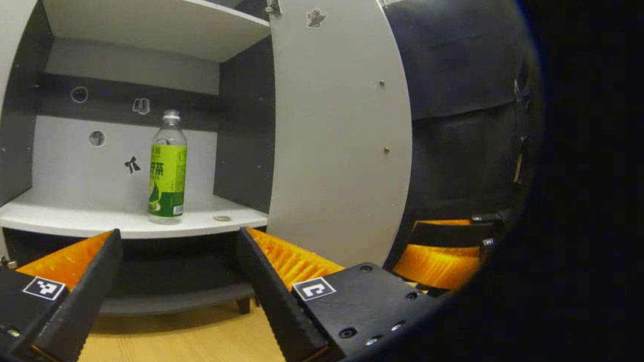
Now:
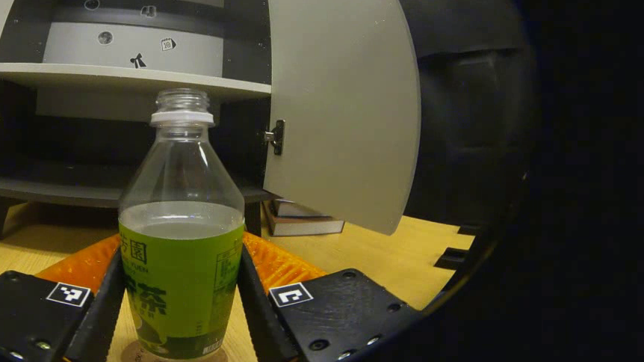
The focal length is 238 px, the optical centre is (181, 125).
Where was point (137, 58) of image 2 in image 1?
[131, 162]
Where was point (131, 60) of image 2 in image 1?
[126, 164]
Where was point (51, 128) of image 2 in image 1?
hidden
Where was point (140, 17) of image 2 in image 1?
[133, 113]
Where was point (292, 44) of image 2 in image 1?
[296, 186]
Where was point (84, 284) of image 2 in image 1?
on the gripper
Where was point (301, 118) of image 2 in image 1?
hidden
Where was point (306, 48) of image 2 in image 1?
[309, 197]
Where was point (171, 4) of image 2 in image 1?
[165, 95]
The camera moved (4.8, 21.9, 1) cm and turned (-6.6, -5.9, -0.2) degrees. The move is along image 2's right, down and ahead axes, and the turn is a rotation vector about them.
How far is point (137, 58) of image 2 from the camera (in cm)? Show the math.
Match in image 1: (131, 162)
Lens distortion: too large to triangulate
Depth by eye ≈ 57.1 cm
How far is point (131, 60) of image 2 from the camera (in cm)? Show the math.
Match in image 1: (126, 164)
Lens distortion: too large to triangulate
Depth by eye ≈ 56.8 cm
